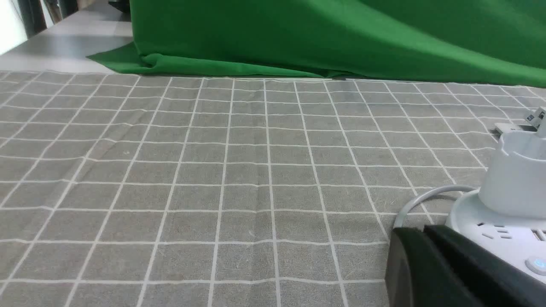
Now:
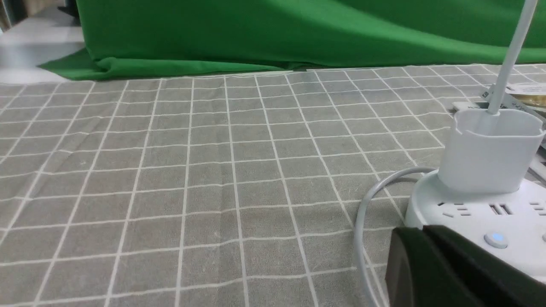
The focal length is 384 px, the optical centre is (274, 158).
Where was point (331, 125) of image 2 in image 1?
[369, 136]
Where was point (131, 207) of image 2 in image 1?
[170, 199]
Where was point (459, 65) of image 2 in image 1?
[503, 86]
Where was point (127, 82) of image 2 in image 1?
[170, 78]
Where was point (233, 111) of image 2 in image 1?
[271, 115]
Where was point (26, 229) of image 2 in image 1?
[71, 211]
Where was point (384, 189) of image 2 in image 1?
[421, 205]
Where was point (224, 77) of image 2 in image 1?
[264, 81]
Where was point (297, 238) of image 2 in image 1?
[330, 245]
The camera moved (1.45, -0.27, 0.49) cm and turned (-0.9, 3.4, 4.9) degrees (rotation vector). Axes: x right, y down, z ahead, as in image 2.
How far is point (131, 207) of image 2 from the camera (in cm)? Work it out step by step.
In image 1: (170, 199)
Lens distortion: small
Without the rotation = (170, 199) rotated by (0.9, -3.4, -4.9) degrees = (149, 203)
Parallax in x = 149 − 131 = 18 px
Pixels from centre = 149 − 274 = -125 px
Depth = (focal length × move right − pixels from centre × move ahead) / parallax = (384 × 1.45 − (-125) × 0.49) / 18 = (556.8 − (-61.25)) / 18 = 618.05 / 18 = 34.3 cm
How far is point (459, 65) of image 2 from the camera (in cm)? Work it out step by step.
In image 1: (503, 86)
Lens distortion: small
Without the rotation = (503, 86) rotated by (0.9, -3.4, -4.9) degrees = (467, 64)
Parallax in x = 467 − 459 = 8 px, too small to triangulate
Estimated depth ≈ 60.6 cm
